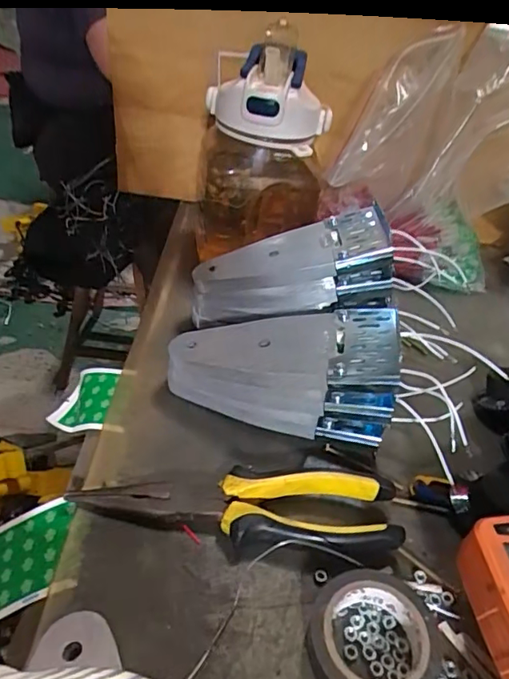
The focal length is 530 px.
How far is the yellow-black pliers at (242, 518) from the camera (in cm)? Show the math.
Edge pixels: (77, 505), (402, 526)
Real size across the line of sight ~ 19.2 cm
Apparent size = sqrt((402 - 77)**2 + (526 - 505)**2) = 326 px
Depth = focal length * real size / apparent size = 530 * 19.2 / 326 = 31.2 cm
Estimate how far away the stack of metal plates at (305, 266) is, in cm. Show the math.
Edge pixels: (192, 278), (392, 252)
Real size across the line of sight ~ 16.9 cm
Apparent size = sqrt((392 - 192)**2 + (278 - 252)**2) = 202 px
Depth = focal length * real size / apparent size = 530 * 16.9 / 202 = 44.3 cm
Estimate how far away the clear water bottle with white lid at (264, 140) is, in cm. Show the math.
Edge pixels: (274, 22), (259, 240)
Real size across the line of sight ~ 21.4 cm
Apparent size = sqrt((274 - 259)**2 + (240 - 22)**2) = 219 px
Depth = focal length * real size / apparent size = 530 * 21.4 / 219 = 51.8 cm
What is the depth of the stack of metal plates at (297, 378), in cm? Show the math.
Edge pixels: (167, 377), (400, 377)
Real size across the line of sight ~ 16.7 cm
Apparent size = 400 - 167 = 233 px
Depth = focal length * real size / apparent size = 530 * 16.7 / 233 = 38.0 cm
